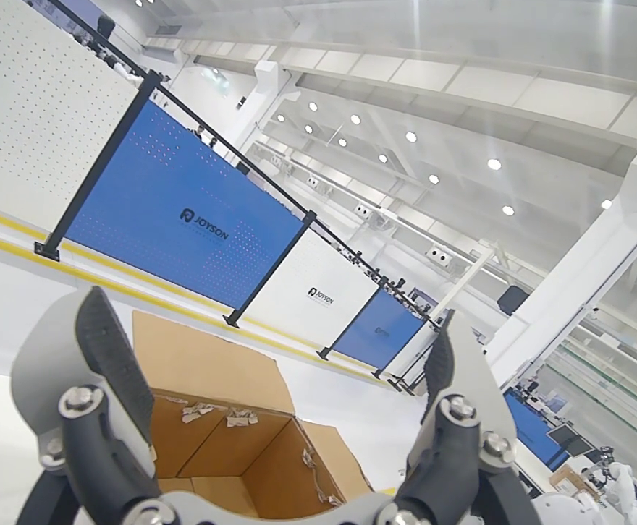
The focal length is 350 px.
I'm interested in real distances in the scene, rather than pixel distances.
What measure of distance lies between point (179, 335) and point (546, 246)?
31.825 feet

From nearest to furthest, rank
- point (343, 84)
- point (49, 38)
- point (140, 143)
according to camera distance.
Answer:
point (49, 38)
point (140, 143)
point (343, 84)

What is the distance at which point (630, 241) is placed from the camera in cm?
595.7

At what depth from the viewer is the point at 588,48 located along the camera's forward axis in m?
6.72

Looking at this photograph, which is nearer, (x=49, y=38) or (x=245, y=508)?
(x=245, y=508)

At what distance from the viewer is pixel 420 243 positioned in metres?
9.85

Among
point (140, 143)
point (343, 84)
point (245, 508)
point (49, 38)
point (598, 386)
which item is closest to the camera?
point (245, 508)

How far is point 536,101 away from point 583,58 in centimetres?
106.3

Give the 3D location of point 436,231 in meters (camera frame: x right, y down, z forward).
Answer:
(3.177, -0.809, 9.899)

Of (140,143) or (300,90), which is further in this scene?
(300,90)

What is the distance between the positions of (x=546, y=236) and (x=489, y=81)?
372.0 cm

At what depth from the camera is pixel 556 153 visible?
7816 millimetres

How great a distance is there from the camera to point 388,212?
400.48 inches

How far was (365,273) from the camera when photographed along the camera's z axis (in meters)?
3.69

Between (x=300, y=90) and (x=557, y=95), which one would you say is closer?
(x=557, y=95)

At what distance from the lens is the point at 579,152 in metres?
7.43

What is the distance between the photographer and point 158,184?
2082 mm

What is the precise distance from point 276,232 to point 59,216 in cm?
149.3

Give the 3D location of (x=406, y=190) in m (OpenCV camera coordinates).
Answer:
(2.528, -2.070, 10.651)

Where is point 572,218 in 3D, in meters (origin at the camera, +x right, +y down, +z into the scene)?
(5.635, -0.980, 8.266)

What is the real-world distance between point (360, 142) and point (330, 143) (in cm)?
95.0

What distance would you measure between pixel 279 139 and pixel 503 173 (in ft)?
22.63

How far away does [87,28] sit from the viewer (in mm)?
1576
